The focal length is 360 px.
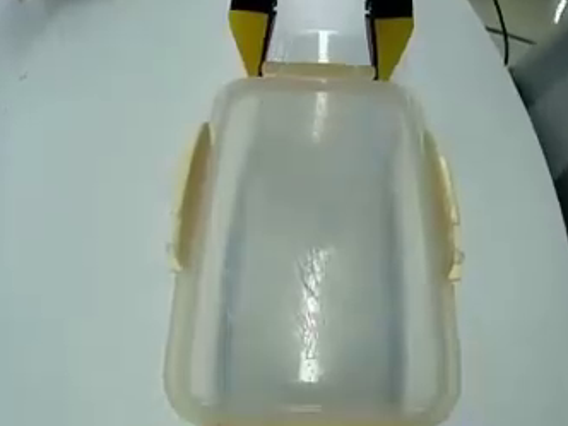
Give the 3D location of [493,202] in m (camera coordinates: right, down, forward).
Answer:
(0.161, -0.013, 0.248)

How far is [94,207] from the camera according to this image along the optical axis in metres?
0.263

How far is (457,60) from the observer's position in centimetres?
33.5

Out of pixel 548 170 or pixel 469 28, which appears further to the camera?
pixel 469 28

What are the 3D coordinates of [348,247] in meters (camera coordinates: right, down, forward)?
(0.035, 0.018, 0.195)

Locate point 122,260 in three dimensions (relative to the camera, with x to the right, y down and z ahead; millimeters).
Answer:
(-116, 31, 239)

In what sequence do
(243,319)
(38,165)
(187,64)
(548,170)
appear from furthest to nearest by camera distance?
(187,64)
(38,165)
(548,170)
(243,319)

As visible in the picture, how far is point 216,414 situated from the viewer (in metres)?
0.155

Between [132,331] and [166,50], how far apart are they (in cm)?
29.5

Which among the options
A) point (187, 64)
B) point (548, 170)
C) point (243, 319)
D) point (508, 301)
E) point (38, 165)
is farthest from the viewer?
point (187, 64)

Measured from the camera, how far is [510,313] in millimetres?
206

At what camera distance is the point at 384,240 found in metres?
0.198

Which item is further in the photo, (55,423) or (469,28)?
(469,28)

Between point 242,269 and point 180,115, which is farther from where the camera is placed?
point 180,115

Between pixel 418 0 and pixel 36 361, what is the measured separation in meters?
0.563

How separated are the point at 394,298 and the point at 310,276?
46 millimetres

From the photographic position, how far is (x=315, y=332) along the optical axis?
173 mm

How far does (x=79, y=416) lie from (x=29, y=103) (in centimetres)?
36.0

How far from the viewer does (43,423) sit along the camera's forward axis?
18.3 cm

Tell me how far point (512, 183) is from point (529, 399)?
6.75 inches

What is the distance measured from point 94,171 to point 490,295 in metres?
0.323

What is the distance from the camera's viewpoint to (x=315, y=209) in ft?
0.668

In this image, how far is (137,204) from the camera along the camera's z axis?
26.1 centimetres
